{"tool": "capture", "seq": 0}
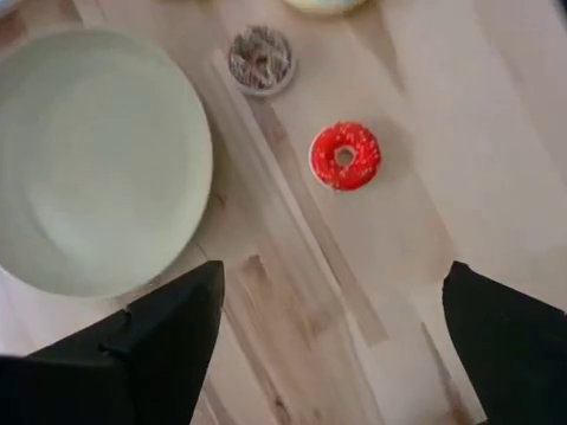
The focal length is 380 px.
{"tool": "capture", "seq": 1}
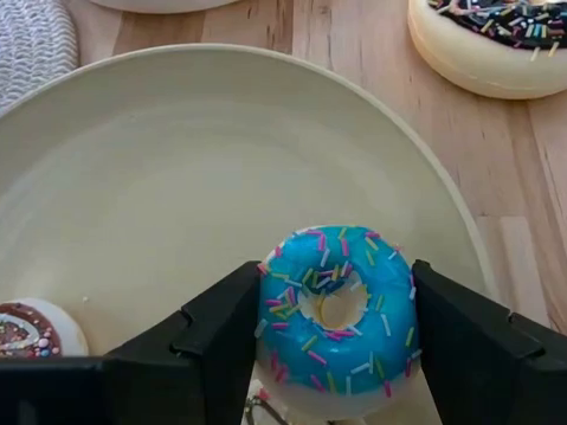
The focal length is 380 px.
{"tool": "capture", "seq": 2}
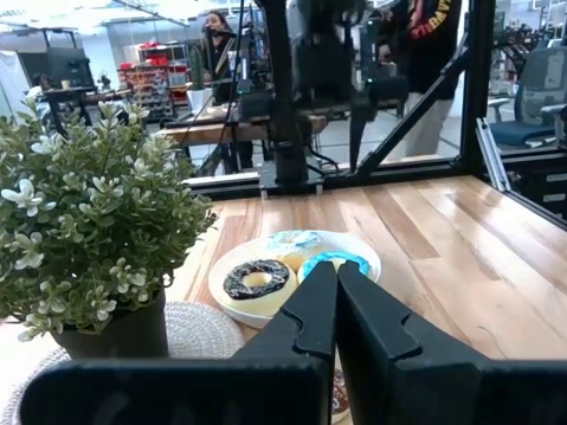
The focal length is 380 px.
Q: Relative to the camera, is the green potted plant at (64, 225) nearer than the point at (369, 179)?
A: yep
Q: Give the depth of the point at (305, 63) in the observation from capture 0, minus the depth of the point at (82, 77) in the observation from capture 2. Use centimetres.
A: -349.3 centimeters
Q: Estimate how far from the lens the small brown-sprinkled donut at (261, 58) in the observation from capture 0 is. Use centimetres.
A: ~29.4 centimeters
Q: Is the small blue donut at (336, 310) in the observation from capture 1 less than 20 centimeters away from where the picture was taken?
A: yep
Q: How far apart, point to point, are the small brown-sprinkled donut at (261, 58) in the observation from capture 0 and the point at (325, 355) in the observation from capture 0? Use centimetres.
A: ~23.3 centimeters
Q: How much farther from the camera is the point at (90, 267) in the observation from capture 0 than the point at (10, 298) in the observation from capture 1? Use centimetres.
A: 15.5 centimeters
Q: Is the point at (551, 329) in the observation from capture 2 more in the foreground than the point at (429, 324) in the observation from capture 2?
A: nope
